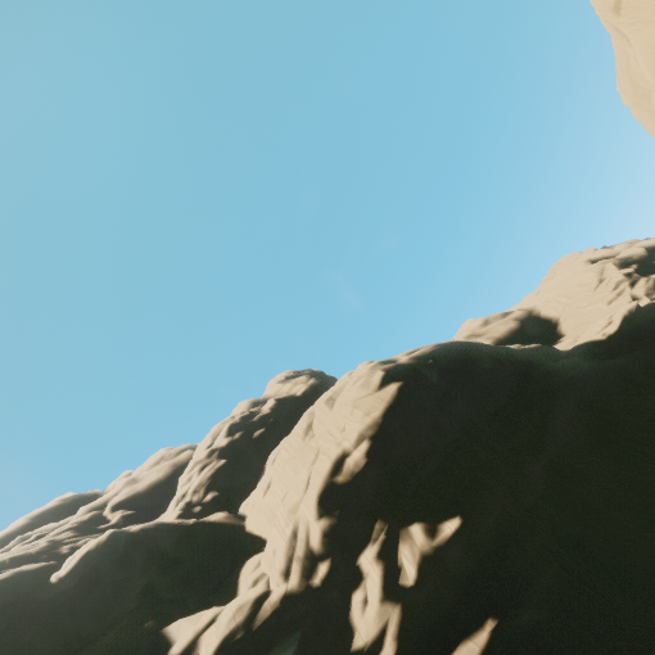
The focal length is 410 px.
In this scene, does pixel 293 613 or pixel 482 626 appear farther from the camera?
pixel 293 613

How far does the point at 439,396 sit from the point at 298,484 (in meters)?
15.7

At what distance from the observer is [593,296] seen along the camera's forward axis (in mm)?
63297

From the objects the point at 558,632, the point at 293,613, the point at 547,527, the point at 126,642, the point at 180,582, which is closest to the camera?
the point at 558,632

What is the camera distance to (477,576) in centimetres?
2593

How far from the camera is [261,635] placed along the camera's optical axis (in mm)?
28587

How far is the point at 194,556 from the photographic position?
42.7m

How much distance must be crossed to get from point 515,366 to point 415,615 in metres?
26.5

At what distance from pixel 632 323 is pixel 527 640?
40316mm

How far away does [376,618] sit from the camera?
26.2m

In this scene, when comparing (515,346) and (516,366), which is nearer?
(516,366)

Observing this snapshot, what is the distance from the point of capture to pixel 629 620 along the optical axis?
2200cm

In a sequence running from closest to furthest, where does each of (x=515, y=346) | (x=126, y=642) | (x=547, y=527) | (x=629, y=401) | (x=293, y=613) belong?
(x=547, y=527) < (x=293, y=613) < (x=126, y=642) < (x=629, y=401) < (x=515, y=346)

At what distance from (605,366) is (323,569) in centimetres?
3522

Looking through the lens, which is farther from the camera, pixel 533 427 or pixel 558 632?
pixel 533 427

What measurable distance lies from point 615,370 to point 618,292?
959 inches

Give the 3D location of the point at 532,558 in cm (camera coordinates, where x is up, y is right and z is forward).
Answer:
(-1570, 1392, 2609)

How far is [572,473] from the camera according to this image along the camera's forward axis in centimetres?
3165

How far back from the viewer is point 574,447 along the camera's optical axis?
116 ft

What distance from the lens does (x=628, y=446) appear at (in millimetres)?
33359

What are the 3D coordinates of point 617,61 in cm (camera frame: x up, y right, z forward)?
(1129, 1240, 1766)

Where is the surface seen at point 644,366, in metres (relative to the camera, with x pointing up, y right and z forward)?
(-4.31, 33.94, 41.88)

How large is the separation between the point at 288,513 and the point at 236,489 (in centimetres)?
1923
